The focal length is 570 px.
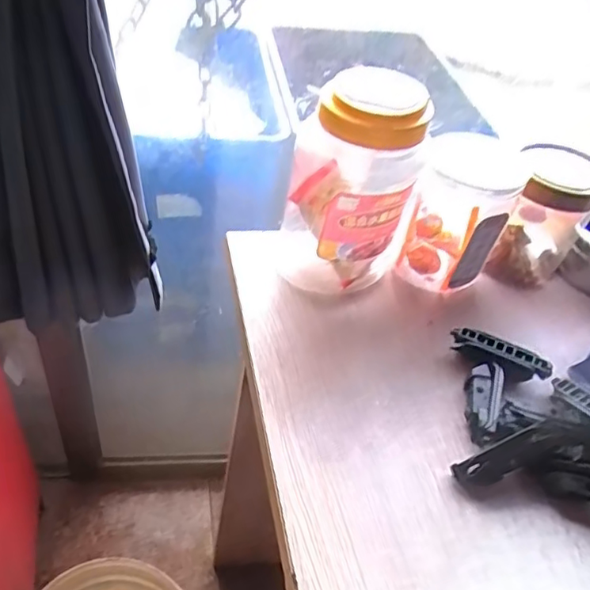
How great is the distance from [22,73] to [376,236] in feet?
0.98

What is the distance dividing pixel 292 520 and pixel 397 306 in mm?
253

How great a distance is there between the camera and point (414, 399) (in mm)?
466

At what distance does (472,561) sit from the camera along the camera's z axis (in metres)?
0.37

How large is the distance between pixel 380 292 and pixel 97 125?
0.953ft

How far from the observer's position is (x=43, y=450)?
1.14 meters

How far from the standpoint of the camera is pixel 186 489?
1178 mm

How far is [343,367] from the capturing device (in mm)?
485

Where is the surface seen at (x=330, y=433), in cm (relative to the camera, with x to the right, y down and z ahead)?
(2.7, 10.6, 42.6)

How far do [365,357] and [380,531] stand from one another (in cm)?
16.3

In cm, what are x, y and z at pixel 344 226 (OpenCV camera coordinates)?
(3.9, -5.3, 49.0)

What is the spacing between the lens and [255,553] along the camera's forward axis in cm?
102.0

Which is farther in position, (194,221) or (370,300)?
(194,221)

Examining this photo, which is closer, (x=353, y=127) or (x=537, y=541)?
(x=537, y=541)

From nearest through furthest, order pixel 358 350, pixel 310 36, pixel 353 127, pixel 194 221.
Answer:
pixel 353 127
pixel 358 350
pixel 194 221
pixel 310 36

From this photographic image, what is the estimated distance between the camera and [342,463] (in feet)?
1.34

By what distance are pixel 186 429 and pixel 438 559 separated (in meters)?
0.87

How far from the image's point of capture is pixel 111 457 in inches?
43.91

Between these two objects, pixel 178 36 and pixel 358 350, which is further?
pixel 178 36

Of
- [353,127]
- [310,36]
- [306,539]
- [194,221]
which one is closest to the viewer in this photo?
[306,539]

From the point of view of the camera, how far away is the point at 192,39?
837mm

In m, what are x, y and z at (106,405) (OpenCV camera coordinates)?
(-0.400, 0.233, 1.147)

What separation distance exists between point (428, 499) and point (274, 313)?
20.9 centimetres
